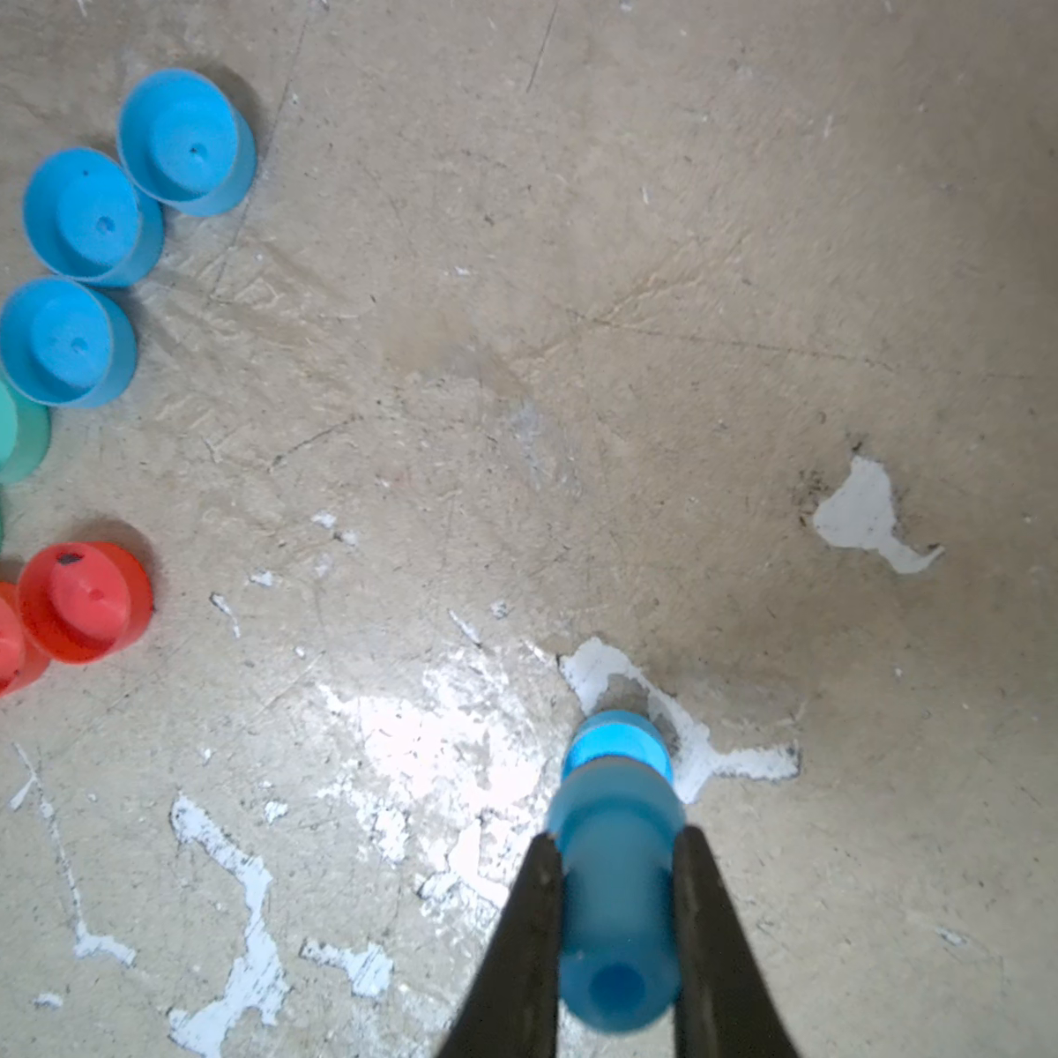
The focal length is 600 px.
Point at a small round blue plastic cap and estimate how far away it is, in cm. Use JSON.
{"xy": [91, 222], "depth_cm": 13.5}
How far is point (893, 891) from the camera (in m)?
0.15
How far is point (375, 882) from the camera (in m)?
0.15
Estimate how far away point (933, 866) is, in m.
0.15
